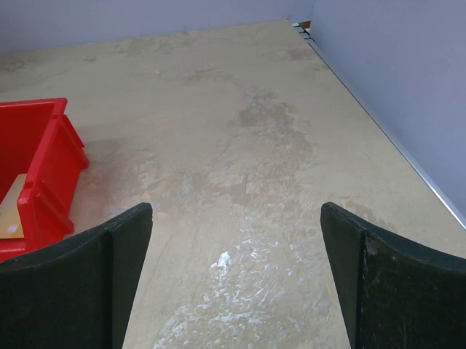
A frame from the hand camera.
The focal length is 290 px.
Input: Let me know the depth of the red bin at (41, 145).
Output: About 26 cm from the camera.
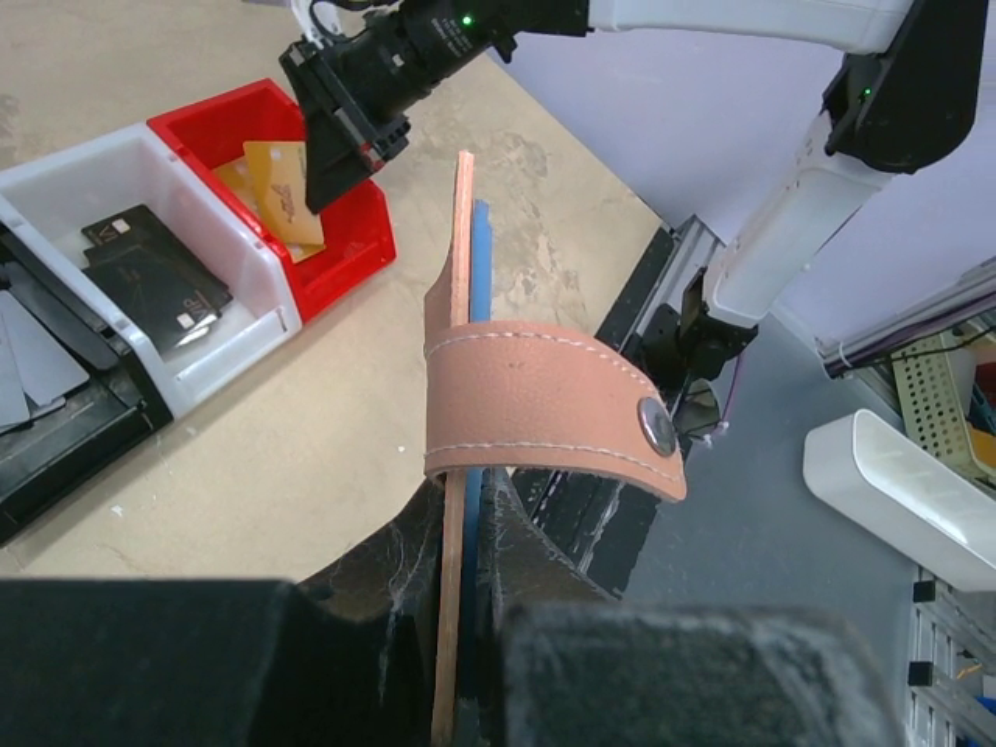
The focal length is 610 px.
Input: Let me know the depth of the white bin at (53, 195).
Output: About 42 cm from the camera.
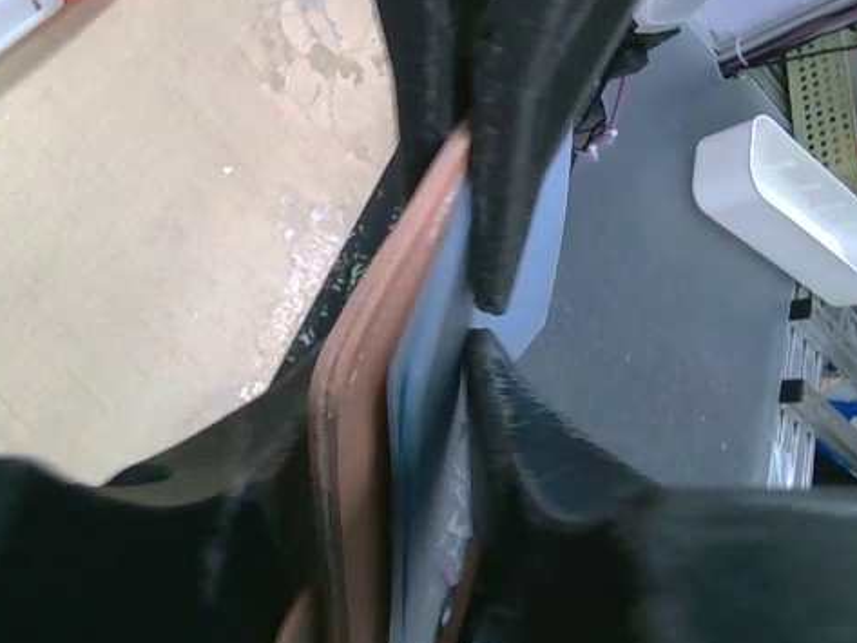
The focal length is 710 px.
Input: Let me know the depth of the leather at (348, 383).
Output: About 9 cm from the camera.
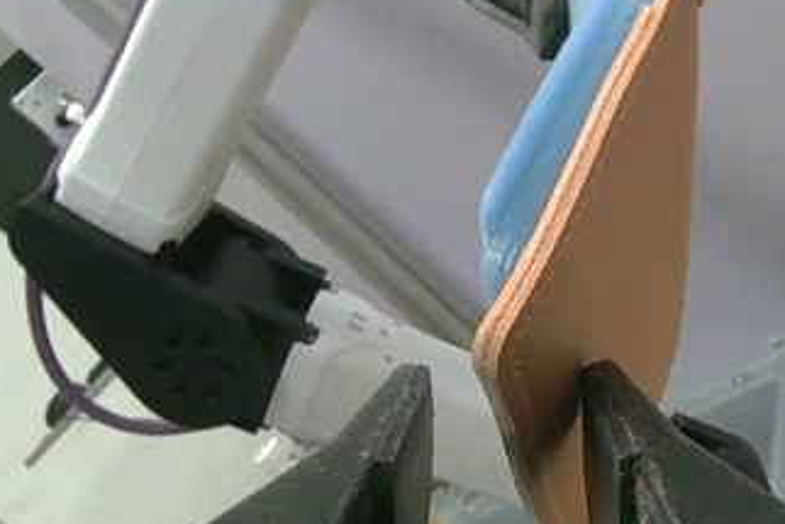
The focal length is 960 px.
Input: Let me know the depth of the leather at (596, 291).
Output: About 14 cm from the camera.
